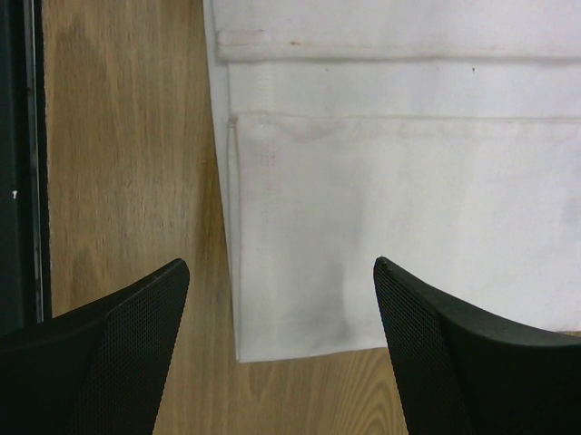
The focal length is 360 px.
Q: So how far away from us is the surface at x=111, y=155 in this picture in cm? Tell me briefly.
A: Around 17.1 cm.
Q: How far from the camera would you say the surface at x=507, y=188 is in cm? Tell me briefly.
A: About 19.1 cm from the camera.
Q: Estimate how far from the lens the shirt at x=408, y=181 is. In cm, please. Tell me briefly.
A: Close to 18.6 cm.
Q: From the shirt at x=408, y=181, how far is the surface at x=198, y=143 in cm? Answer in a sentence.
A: It comes to 10.9 cm.
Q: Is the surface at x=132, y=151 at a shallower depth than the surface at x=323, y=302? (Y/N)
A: Y
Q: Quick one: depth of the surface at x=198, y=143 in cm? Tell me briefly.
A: Maybe 17.4 cm.
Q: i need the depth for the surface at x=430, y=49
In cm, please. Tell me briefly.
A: 17.2 cm, roughly.
